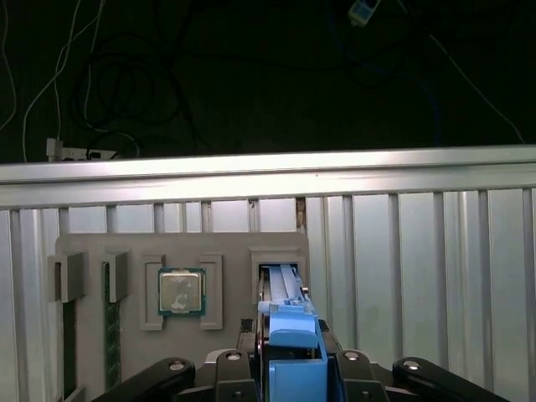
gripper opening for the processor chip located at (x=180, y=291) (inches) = 1.4
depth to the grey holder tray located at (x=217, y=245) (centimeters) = 27.0
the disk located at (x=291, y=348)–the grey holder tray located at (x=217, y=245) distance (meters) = 0.155
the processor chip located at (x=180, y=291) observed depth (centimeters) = 25.8
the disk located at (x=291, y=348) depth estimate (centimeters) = 12.5
